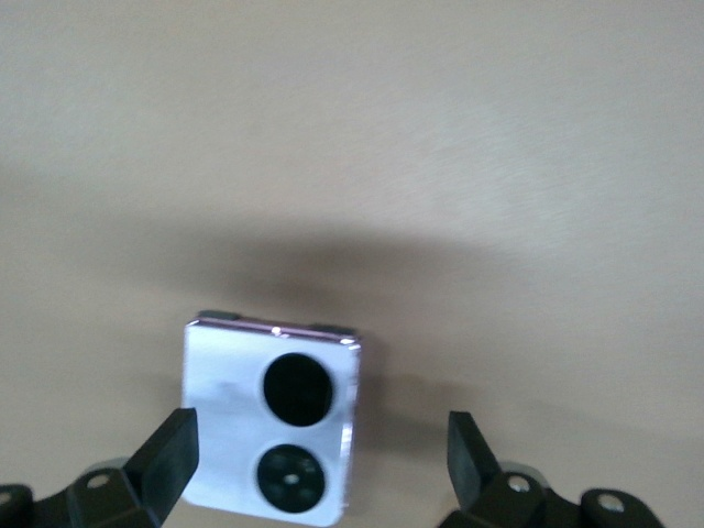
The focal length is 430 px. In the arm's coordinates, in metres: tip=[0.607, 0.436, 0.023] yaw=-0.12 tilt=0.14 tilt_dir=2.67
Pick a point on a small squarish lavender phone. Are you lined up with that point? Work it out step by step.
Small squarish lavender phone: pixel (272, 424)
Where the gripper would land: (332, 407)
Gap right in the picture ≈ -0.026 m
Gap up in the picture ≈ -0.009 m
Picture right, in the arm's axes = (cos(yaw), sin(yaw)) = (cos(-0.12), sin(-0.12)) = (0.993, -0.120)
Picture up, in the arm's axes = (-sin(yaw), cos(yaw)) = (0.120, 0.993)
Move = gap right × picture right + gap up × picture up = -0.026 × (0.993, -0.120) + (-0.009) × (0.120, 0.993) = (-0.027, -0.006) m
Target = tip + move = (0.607, 0.436) + (-0.027, -0.006) = (0.580, 0.430) m
Distance to move = √((-0.027)² + (-0.006)²) = 0.028 m
Lined up (within 0.02 m)? 0.028 ≥ 0.02, so no
